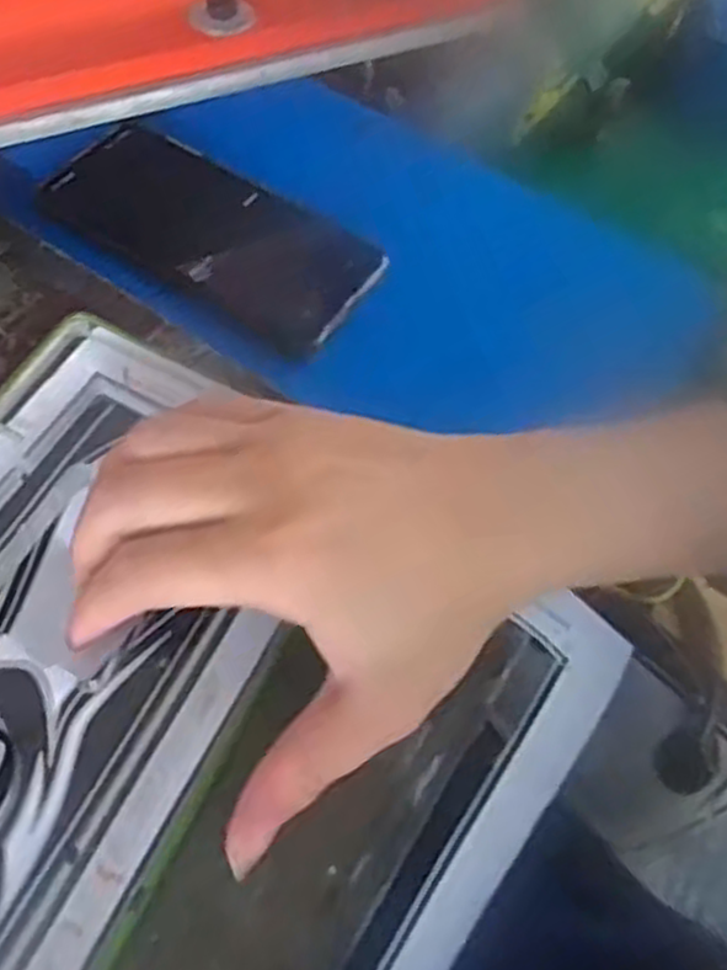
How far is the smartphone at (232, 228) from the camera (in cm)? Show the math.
Edges: (75, 157), (347, 316)
Real span across the view: about 15.2 cm
Apparent span = sqrt((347 - 75)^2 + (316 - 157)^2) = 315 px
Focal length: about 880 px
Distance from the camera = focal length * real span / apparent span = 880 * 15.2 / 315 = 42.5 cm
